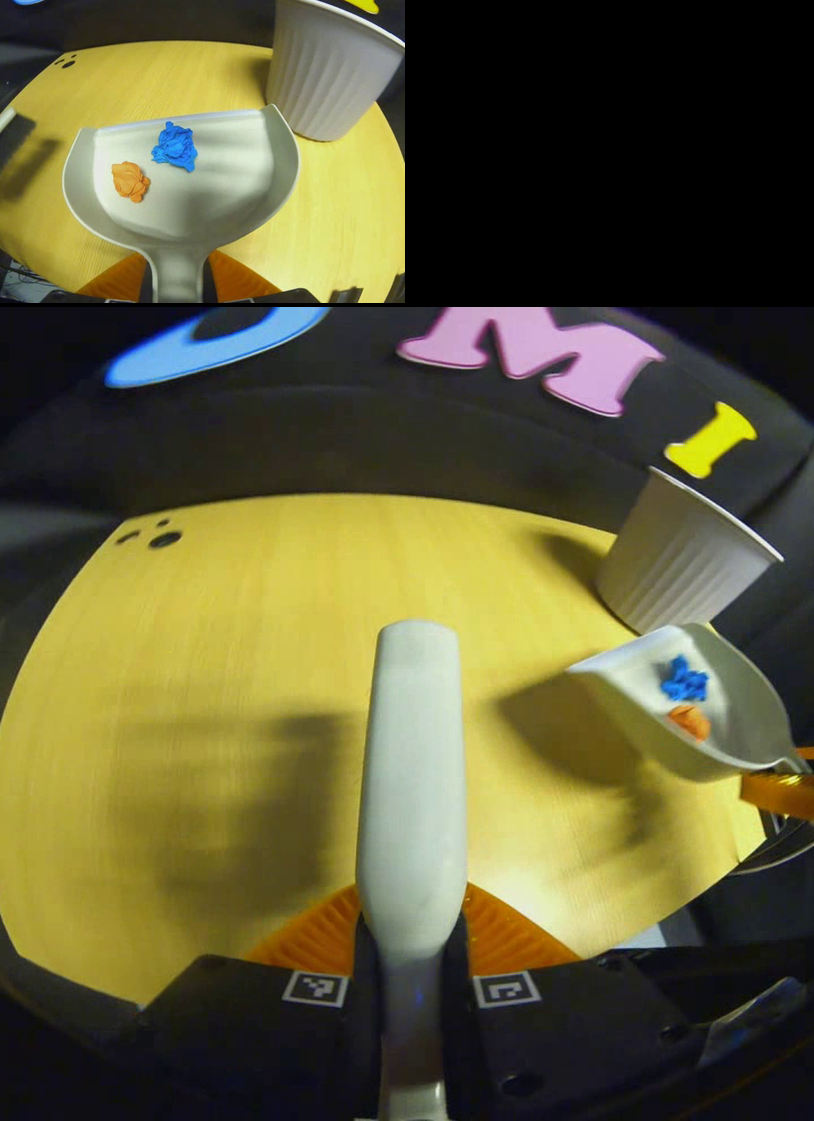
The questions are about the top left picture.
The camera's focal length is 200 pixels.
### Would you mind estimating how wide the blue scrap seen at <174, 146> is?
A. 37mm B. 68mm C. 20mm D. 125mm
A

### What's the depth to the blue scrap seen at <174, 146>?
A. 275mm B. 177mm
B

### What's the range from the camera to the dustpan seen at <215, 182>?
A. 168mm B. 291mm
A

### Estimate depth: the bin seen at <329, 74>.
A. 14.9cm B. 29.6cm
A

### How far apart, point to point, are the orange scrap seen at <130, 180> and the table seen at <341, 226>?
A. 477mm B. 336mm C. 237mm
C

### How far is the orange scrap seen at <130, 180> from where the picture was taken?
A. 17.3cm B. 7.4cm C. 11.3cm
A

